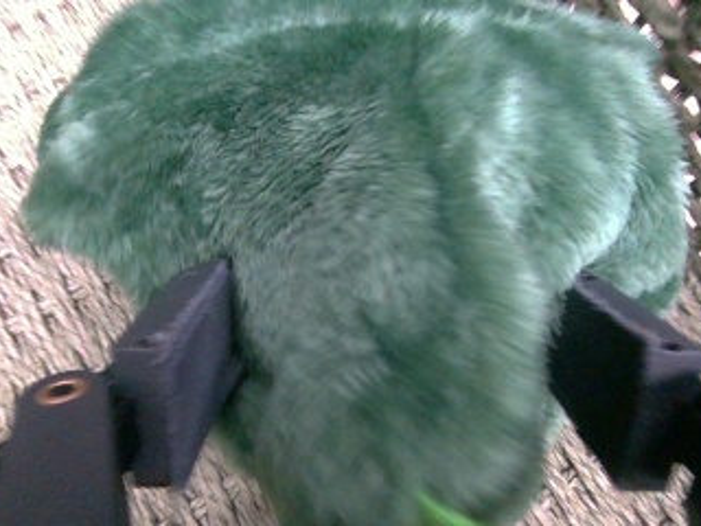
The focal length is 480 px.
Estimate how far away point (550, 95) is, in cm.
8.5
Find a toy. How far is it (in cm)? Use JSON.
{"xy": [369, 250], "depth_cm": 8.0}
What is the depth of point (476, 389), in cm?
7.4
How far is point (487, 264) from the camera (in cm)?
7.5
